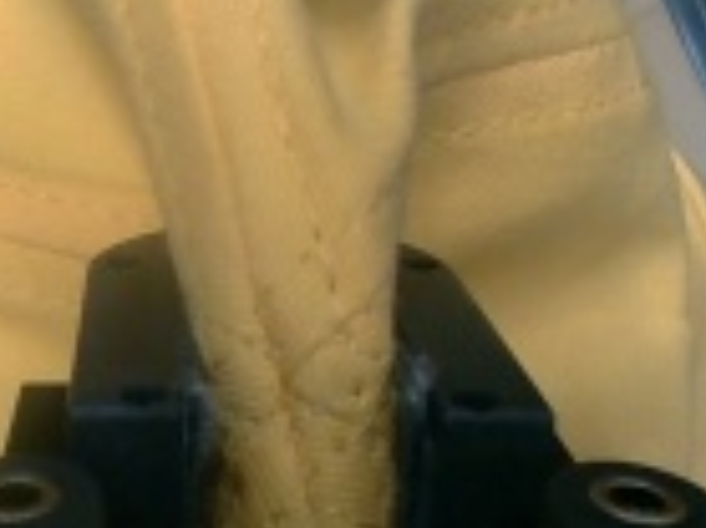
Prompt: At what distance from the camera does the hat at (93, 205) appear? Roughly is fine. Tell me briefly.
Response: In this image, the depth of the hat at (93, 205) is roughly 12 centimetres.

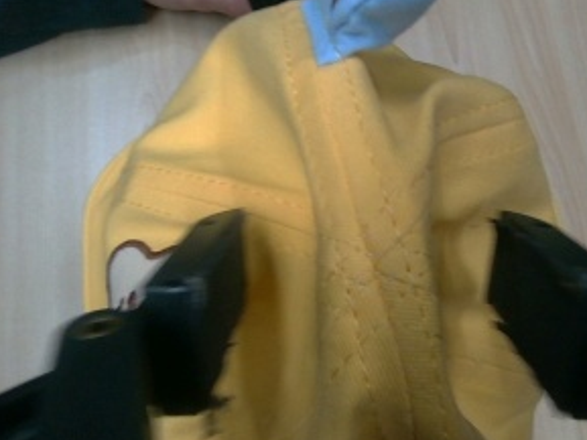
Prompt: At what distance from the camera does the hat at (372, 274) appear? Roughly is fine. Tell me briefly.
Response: In this image, the depth of the hat at (372, 274) is roughly 9 centimetres.

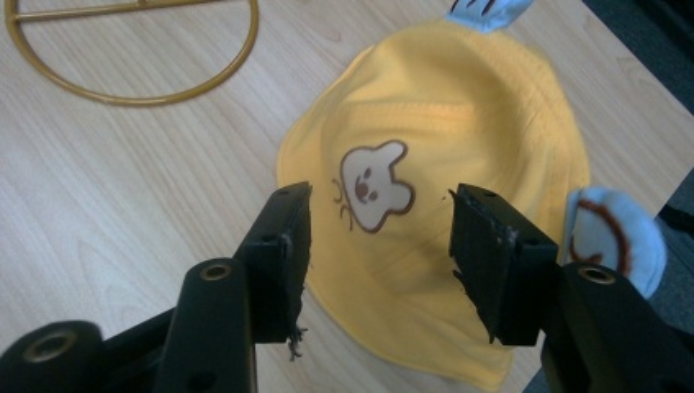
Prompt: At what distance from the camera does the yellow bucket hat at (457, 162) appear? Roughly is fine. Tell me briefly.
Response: In this image, the depth of the yellow bucket hat at (457, 162) is roughly 15 centimetres.

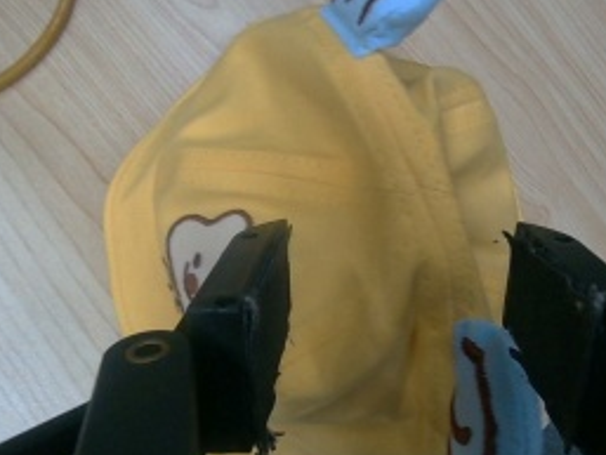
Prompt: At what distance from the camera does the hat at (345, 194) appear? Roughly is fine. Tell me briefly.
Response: In this image, the depth of the hat at (345, 194) is roughly 15 centimetres.

